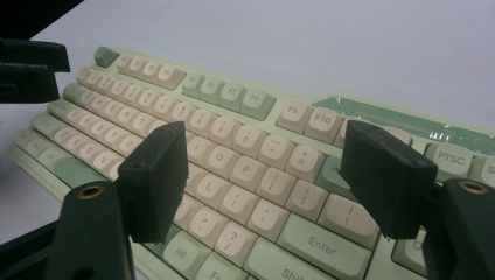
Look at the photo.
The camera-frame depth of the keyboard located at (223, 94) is 178 millimetres.
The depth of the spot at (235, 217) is 137 millimetres.
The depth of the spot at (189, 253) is 131 millimetres.
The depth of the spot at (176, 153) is 87 millimetres.
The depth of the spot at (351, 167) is 93 millimetres.
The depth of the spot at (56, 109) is 225 millimetres.
